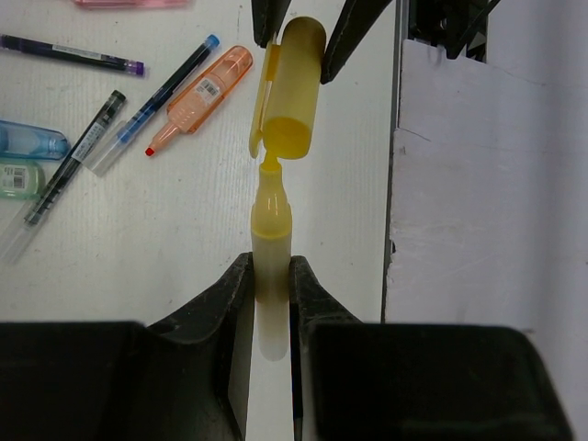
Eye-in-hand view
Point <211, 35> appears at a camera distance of 11.1 inches.
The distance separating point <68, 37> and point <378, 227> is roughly 11.8 inches.
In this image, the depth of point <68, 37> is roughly 10.0 inches.
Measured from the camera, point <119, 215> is 10.6 inches away.
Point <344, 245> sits 13.5 inches from the camera.
